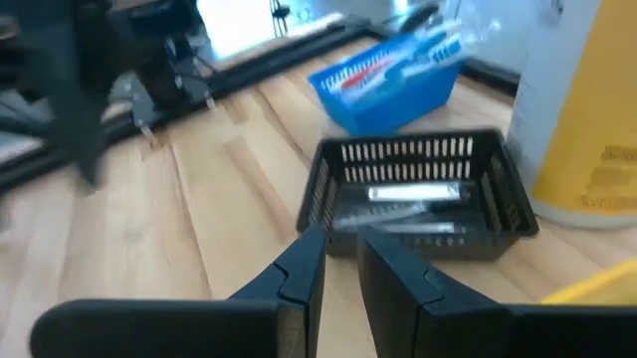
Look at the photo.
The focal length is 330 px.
Is the black bin located at (418, 200) within a radius of 100 millimetres around the gripper fingertips? Return a boolean.
Answer:
false
